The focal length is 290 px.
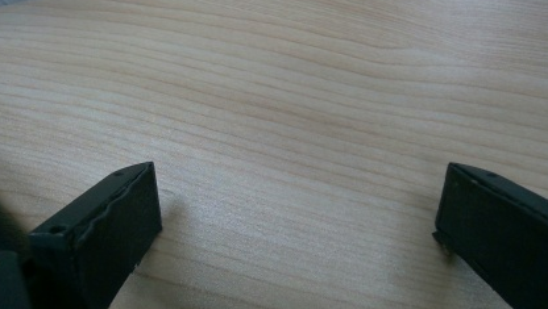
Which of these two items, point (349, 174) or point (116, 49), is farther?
point (116, 49)

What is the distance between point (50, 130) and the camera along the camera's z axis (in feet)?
0.37

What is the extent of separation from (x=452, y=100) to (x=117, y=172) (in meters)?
0.13

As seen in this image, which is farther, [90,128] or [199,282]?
[90,128]

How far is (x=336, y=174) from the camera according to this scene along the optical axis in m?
0.10

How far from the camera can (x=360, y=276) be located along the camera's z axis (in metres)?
0.09

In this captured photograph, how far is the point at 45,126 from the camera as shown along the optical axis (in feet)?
0.37

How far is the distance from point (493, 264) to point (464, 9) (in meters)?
0.13

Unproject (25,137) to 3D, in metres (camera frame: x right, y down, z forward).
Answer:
(-0.097, -0.007, 0.111)

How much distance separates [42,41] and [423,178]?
177 mm

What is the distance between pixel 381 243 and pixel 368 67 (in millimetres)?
75

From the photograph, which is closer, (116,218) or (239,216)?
(116,218)

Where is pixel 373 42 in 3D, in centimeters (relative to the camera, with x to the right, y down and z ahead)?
(4.6, -5.2, 13.3)

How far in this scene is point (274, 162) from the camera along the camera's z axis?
0.10 metres

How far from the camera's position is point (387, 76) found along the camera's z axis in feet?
0.40

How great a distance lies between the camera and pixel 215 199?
0.10m

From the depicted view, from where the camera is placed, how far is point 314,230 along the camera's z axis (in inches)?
3.71

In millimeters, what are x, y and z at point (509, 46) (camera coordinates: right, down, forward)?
(108, -50, 131)

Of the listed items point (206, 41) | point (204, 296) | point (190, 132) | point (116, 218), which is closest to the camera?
point (116, 218)

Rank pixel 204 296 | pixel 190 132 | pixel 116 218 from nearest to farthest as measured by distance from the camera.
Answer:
pixel 116 218, pixel 204 296, pixel 190 132

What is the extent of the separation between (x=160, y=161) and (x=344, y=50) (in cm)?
9.3

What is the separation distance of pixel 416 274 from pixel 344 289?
0.077ft

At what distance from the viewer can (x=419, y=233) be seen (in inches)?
3.70
